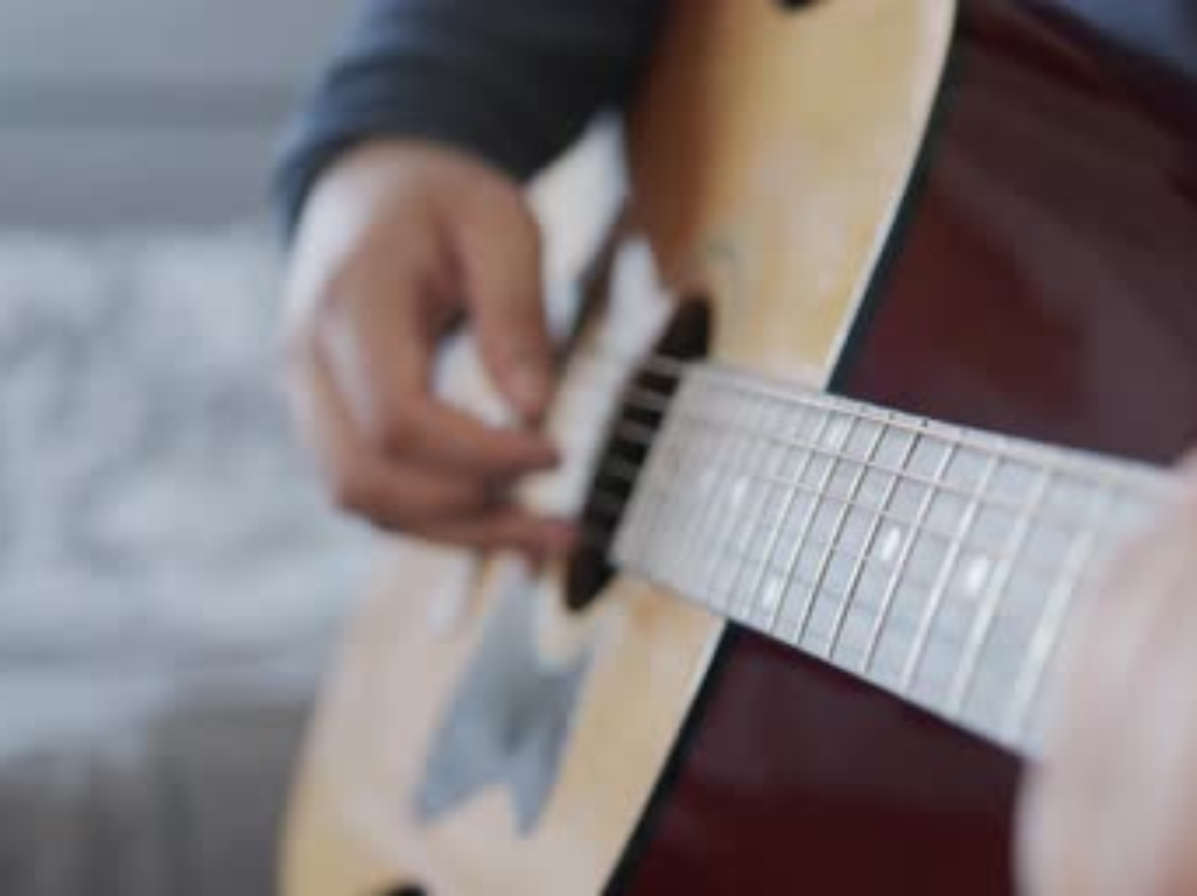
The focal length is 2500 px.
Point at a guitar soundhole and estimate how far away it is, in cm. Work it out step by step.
Pixel: (631, 449)
Edge pixels: (568, 607), (691, 302)
Span in pixels = √((691 - 568)² + (607 - 302)²) = 329 px
Physical span ≈ 9.5 cm
Distance = focal length · physical span / span in pixels = 2500 · 9.5 / 329 = 72.2 cm
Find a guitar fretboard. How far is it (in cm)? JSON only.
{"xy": [1027, 544], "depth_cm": 43.1}
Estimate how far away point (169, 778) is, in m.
0.97
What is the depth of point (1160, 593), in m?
0.37
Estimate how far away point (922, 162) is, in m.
0.61
